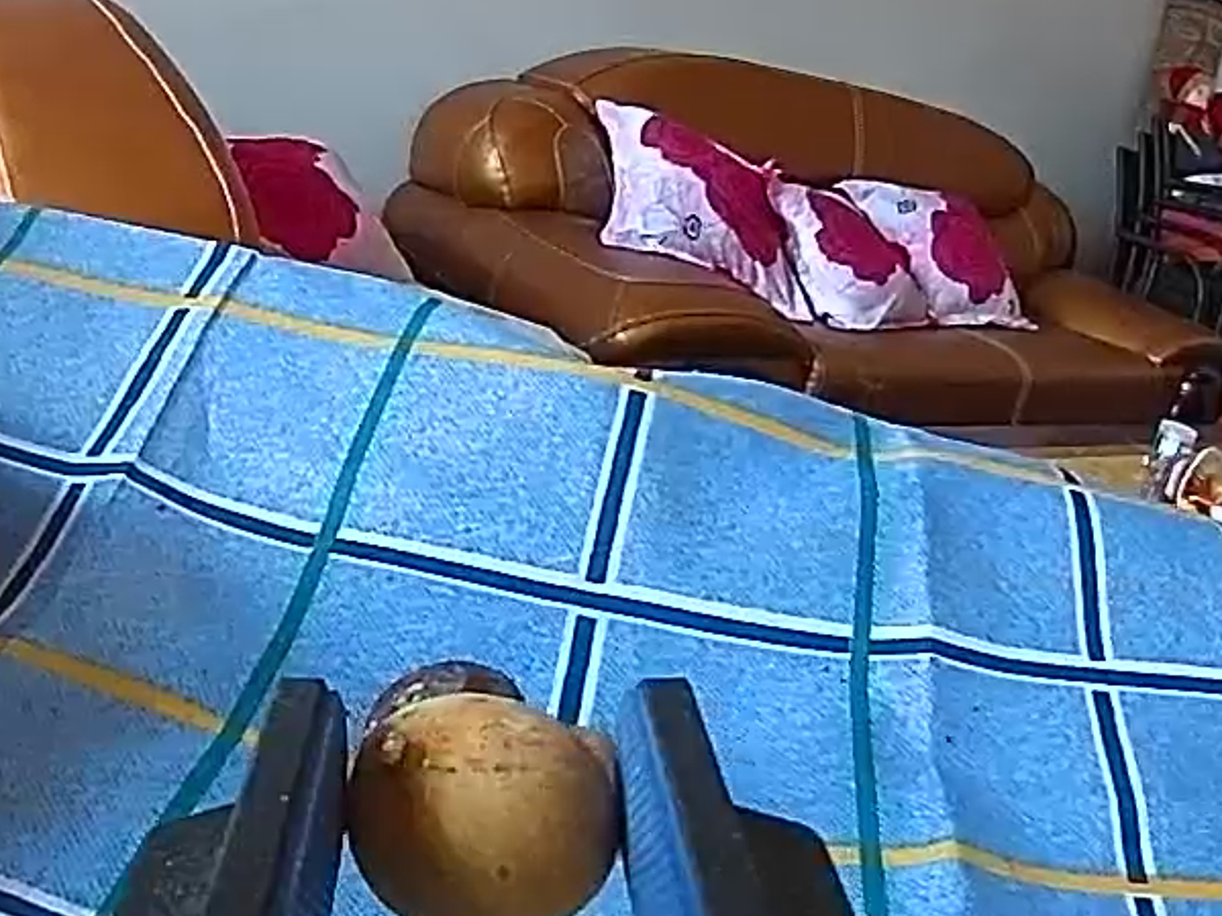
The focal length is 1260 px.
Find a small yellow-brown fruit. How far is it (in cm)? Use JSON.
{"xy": [482, 825], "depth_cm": 11.1}
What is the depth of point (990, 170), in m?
3.278
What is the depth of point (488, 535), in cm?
36.1
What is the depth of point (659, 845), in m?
0.096
